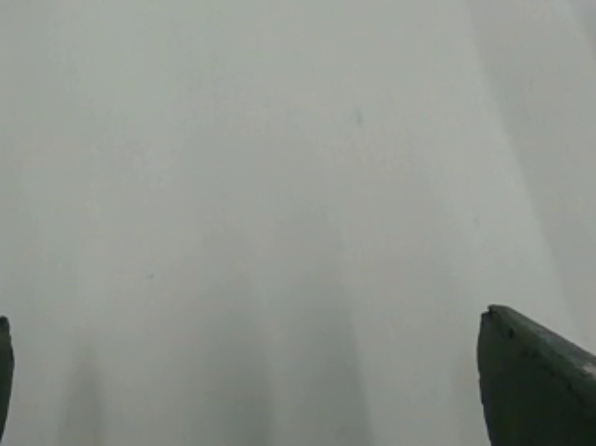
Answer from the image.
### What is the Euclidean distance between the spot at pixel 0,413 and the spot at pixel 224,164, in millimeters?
107

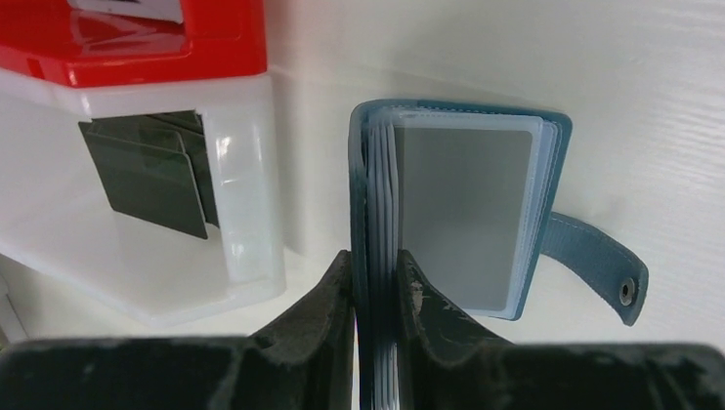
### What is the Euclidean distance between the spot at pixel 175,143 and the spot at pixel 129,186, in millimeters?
60

